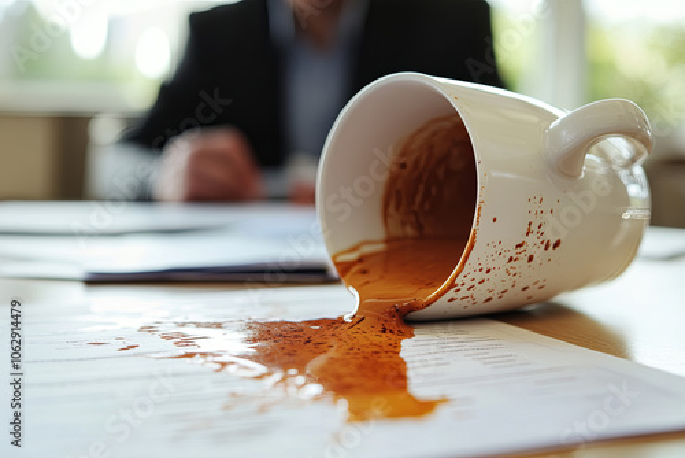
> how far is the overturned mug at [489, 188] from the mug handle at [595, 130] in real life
0.038 m
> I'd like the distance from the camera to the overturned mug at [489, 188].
0.317 m
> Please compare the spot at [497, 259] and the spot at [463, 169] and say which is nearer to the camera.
the spot at [497, 259]
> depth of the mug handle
0.322 m
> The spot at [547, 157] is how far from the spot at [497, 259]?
0.036 m
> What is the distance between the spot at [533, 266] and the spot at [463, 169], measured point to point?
0.101 m
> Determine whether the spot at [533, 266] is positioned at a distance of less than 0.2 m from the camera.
no
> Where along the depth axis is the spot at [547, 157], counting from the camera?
0.329 m
